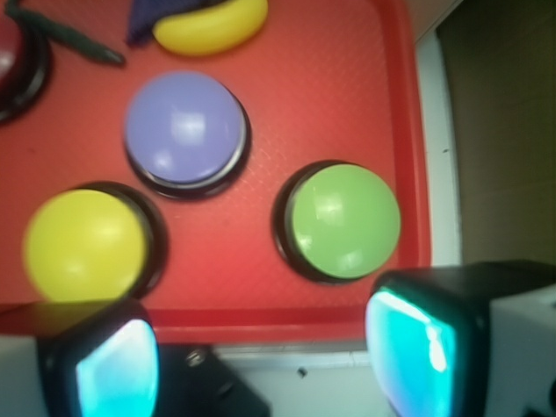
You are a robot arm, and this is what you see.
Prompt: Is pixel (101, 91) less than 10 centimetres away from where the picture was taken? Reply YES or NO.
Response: NO

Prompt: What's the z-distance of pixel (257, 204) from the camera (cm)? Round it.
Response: About 21 centimetres

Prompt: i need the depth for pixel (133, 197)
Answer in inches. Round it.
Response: About 7 inches

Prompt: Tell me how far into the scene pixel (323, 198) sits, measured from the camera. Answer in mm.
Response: About 176 millimetres

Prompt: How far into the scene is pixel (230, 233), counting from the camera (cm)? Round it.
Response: About 20 centimetres

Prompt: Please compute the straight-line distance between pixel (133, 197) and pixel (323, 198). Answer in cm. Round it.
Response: About 12 centimetres

